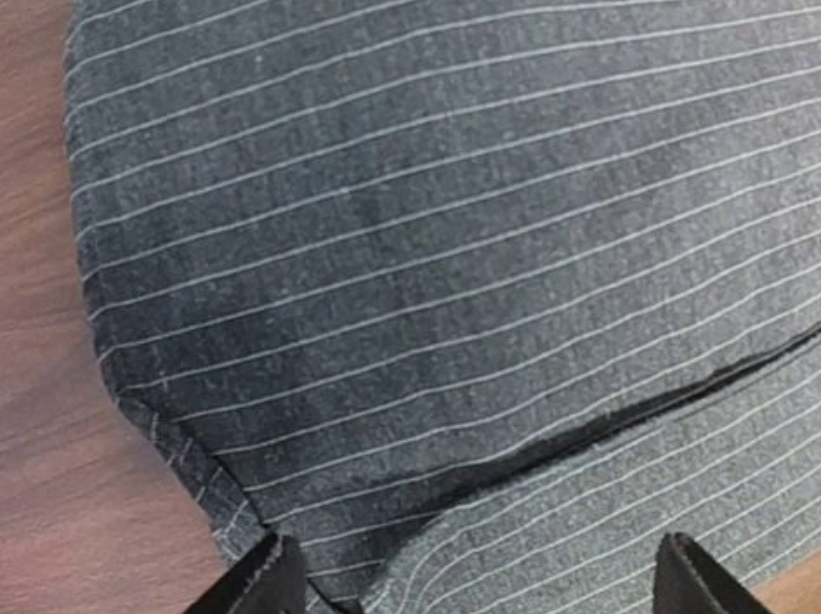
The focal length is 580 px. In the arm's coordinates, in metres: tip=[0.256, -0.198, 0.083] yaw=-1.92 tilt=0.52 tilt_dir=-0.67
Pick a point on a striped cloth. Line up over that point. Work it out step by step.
Striped cloth: pixel (540, 203)
Spot straight below the gripper: (436, 466)
Offset right in the image ≈ 0.028 m
Offset up in the image ≈ 0.074 m
Image right, in the arm's axes = (cos(yaw), sin(yaw)) = (cos(-1.92), sin(-1.92)) = (-0.342, -0.940)
Image up, in the arm's axes = (-sin(yaw), cos(yaw)) = (0.940, -0.342)
Move = offset right × image right + offset up × image up = 0.028 × (-0.342, -0.940) + 0.074 × (0.940, -0.342) = (0.060, -0.052) m
Target = tip + move = (0.256, -0.198) + (0.060, -0.052) = (0.316, -0.250) m
Length of the move = √(0.060² + (-0.052)²) = 0.079 m
Lined up before moving (within 0.02 m)? 0.079 ≥ 0.02, so no
